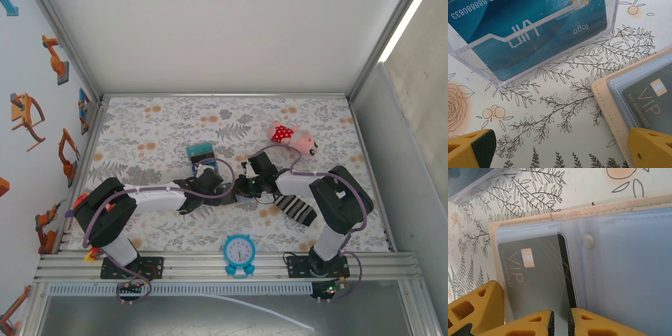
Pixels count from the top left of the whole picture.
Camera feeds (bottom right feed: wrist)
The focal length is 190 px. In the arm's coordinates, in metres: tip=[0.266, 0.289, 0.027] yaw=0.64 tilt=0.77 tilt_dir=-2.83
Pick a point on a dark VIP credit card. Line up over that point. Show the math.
Dark VIP credit card: pixel (534, 274)
Spot straight below the gripper: (568, 313)
Error right in the picture ≈ -0.023 m
Error up in the picture ≈ 0.017 m
Picture right, in the arm's axes = (cos(yaw), sin(yaw)) = (cos(0.64), sin(0.64)) = (0.802, 0.597)
Picture up, in the arm's axes = (-sin(yaw), cos(yaw)) = (-0.597, 0.802)
Move = error right * picture right + error up * picture up = -0.023 * (0.802, 0.597) + 0.017 * (-0.597, 0.802) = (-0.029, 0.000) m
New position = tip + move = (0.266, 0.289) + (-0.029, 0.000) = (0.237, 0.289) m
Length of the move = sqrt((-0.029)^2 + 0.000^2) = 0.029 m
Already lined up (within 0.02 m)? 0.029 >= 0.02, so no
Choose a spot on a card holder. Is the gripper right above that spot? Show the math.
Card holder: pixel (654, 279)
Spot straight below the gripper: (568, 313)
Error right in the picture ≈ 0.038 m
Error up in the picture ≈ 0.029 m
Picture right, in the arm's axes = (cos(yaw), sin(yaw)) = (cos(0.64), sin(0.64)) = (0.802, 0.597)
Picture up, in the arm's axes = (-sin(yaw), cos(yaw)) = (-0.597, 0.802)
Move = error right * picture right + error up * picture up = 0.038 * (0.802, 0.597) + 0.029 * (-0.597, 0.802) = (0.013, 0.046) m
New position = tip + move = (0.266, 0.289) + (0.013, 0.046) = (0.279, 0.335) m
Length of the move = sqrt(0.013^2 + 0.046^2) = 0.048 m
Lined up (within 0.02 m)? 0.048 >= 0.02, so no
